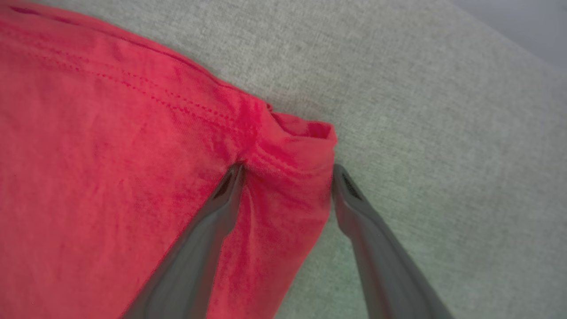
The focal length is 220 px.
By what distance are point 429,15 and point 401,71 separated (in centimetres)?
2.9

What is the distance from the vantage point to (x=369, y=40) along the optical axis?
0.098 meters

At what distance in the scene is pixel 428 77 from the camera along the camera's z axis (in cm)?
10.1

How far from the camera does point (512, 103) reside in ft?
0.340

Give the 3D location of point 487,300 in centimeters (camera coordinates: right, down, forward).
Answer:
(11.7, 8.2, 11.5)

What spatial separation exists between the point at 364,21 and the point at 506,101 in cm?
8.3

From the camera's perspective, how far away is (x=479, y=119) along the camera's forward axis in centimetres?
10.3

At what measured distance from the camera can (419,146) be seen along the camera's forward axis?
104 mm

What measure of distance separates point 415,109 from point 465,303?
0.113 metres

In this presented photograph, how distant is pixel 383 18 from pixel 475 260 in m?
0.135

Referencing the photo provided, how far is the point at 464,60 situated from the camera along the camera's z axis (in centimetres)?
10.1

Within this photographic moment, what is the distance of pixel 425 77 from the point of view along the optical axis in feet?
0.331

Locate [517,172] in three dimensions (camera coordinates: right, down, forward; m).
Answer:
(0.123, 0.008, 0.107)

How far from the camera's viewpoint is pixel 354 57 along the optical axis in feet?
0.325

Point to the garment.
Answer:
[293, 146]
